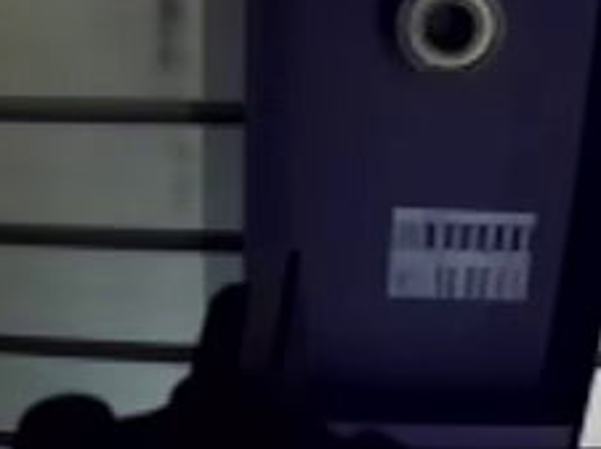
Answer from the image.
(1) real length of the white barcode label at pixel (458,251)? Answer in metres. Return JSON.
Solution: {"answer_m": 0.051}
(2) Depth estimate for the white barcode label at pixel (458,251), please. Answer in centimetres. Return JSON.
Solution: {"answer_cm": 36.2}
